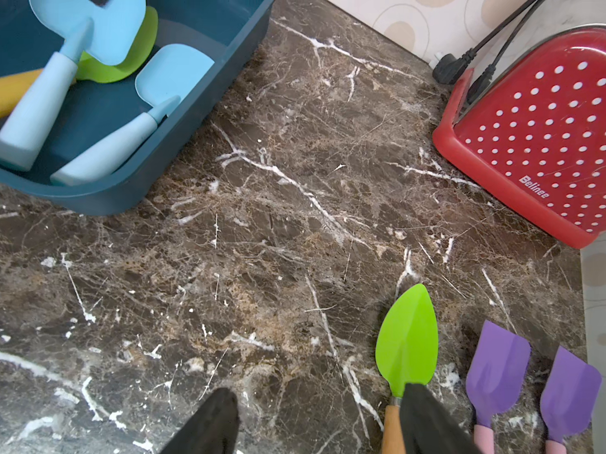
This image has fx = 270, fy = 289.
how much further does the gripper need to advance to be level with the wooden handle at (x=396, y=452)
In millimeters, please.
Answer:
76 millimeters
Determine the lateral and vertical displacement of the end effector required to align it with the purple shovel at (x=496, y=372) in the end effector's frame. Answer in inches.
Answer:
Right: 7.5 inches / down: 6.4 inches
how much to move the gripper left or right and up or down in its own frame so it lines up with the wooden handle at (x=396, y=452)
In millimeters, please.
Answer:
Right: 65 millimeters / down: 171 millimeters
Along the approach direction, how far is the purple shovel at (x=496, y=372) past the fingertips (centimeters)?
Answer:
14.7 centimeters
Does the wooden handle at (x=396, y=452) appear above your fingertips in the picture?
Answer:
No
